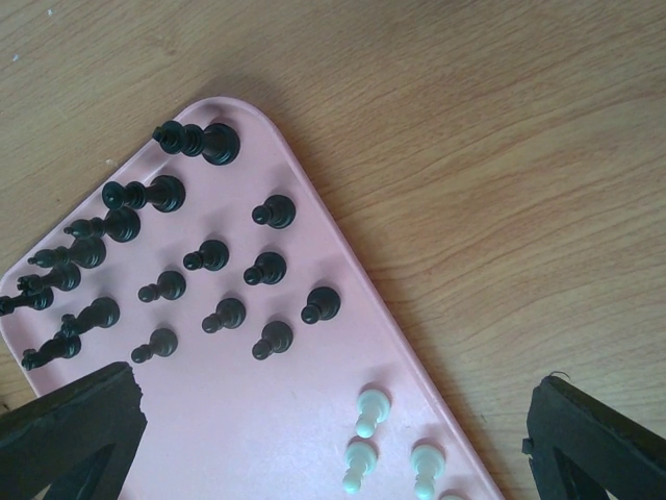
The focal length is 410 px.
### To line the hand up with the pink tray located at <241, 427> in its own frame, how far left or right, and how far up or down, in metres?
0.052 metres to the left; 0.110 metres down

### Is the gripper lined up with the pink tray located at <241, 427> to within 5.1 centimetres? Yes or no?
No

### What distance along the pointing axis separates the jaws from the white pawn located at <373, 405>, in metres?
Around 0.066 metres

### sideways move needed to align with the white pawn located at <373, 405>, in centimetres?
1.6 centimetres to the right

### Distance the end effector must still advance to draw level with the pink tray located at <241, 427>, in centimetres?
Around 8.4 centimetres

